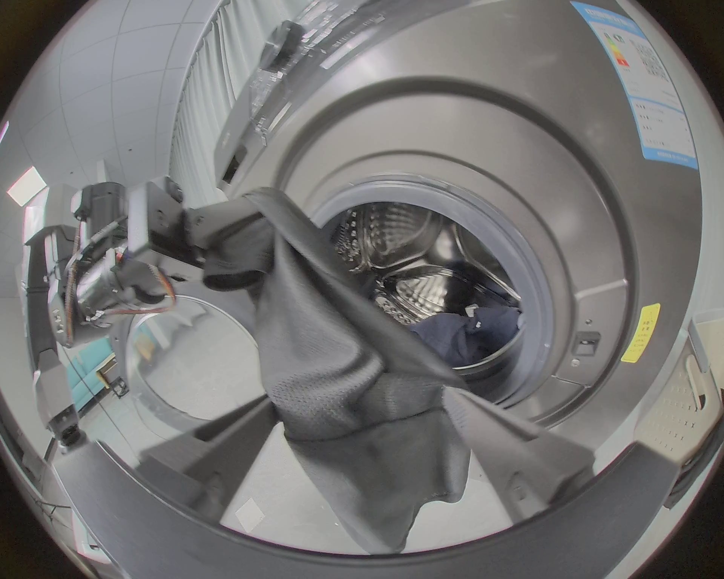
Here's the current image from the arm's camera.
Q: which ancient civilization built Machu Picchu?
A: the Inca
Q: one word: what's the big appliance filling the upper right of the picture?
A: washer
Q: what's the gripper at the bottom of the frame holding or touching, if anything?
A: dark grey fabric
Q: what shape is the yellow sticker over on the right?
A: rectangular
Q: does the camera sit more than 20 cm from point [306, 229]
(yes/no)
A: no
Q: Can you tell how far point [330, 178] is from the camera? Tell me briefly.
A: Estimated at 17.8 cm.
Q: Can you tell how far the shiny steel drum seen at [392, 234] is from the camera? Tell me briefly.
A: Looks like 49.9 cm.
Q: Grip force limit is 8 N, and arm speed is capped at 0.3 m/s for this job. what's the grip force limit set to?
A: 8 N
